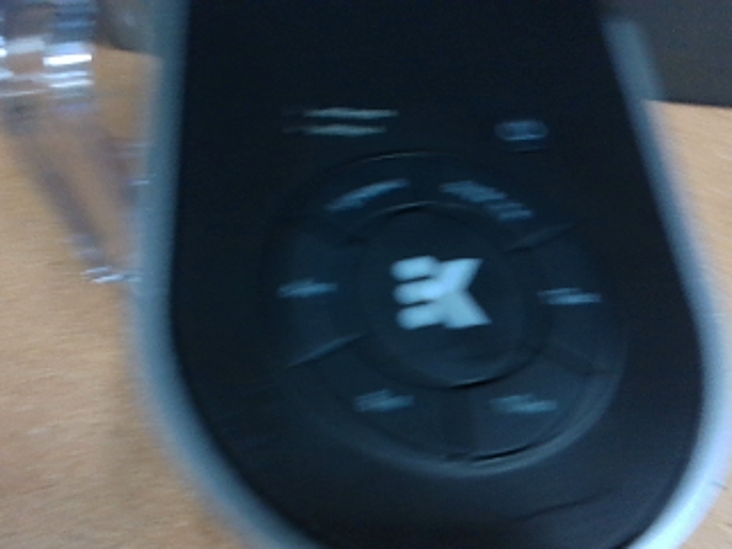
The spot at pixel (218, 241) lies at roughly 140 millimetres from the camera.
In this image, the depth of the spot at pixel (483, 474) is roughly 125 millimetres.
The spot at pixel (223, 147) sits 150 millimetres from the camera.
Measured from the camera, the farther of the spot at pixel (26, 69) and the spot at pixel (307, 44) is the spot at pixel (26, 69).
